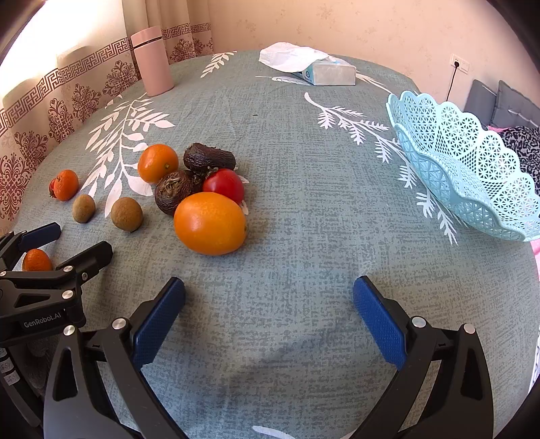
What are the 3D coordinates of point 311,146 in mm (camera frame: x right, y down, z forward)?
(42, -71, 187)

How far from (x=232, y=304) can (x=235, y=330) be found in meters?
0.015

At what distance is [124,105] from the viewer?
301mm

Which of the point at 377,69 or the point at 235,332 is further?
the point at 377,69

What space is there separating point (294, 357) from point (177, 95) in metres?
0.398

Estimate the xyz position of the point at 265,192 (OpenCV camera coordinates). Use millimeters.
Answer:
(-2, -21, 155)

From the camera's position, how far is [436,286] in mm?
100

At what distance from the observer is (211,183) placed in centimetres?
13.3

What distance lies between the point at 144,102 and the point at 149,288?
1.245ft

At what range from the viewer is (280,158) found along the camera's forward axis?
17.7 cm

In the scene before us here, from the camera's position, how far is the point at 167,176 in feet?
0.472

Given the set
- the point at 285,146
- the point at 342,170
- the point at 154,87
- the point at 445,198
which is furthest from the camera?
the point at 154,87

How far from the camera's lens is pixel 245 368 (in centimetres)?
8.3

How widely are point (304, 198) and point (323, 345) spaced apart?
0.325ft

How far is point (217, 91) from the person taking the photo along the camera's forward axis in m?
0.287

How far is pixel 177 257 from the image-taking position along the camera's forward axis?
0.402 ft

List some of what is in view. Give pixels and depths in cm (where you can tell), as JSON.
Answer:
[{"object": "grey sofa", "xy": [506, 105]}, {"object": "tissue pack", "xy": [317, 68], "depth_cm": 26.1}, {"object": "big orange", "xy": [211, 223], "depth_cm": 10.6}, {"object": "light-blue lattice basket", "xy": [466, 176]}]

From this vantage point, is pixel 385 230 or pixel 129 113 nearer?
pixel 385 230
